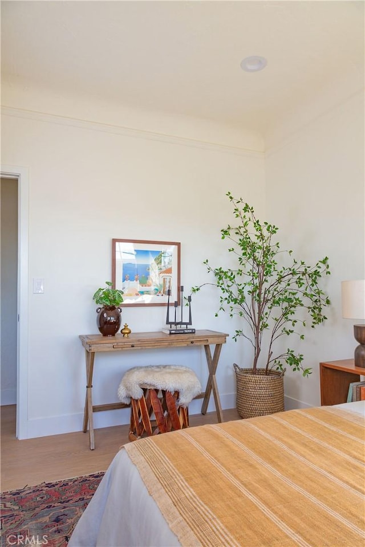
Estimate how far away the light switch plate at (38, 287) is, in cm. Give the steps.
Opposite edges: (38, 278), (38, 294)
Real size: about 12.9 cm
Size in pixels = 294 - 278 = 16 px
Focal length: about 380 px
Depth = focal length * real size / size in pixels = 380 * 12.9 / 16 = 306.4 cm
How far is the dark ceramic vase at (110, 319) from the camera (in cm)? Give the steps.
Opposite edges: (108, 306), (108, 336)
Real size: about 24.1 cm
Size in pixels = 336 - 306 = 30 px
Depth = focal length * real size / size in pixels = 380 * 24.1 / 30 = 305.3 cm
